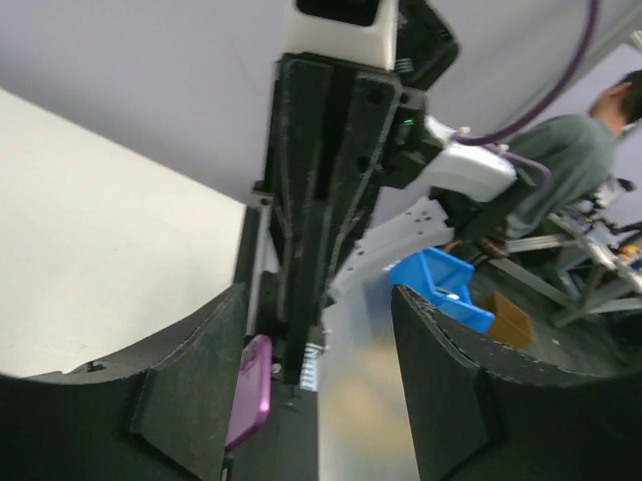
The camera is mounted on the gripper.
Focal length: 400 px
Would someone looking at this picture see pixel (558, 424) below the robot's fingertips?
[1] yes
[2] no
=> 1
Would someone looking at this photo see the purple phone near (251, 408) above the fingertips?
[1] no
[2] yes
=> 1
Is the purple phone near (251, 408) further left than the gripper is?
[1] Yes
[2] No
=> 1
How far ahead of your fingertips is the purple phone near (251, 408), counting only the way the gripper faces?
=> 0.6 centimeters
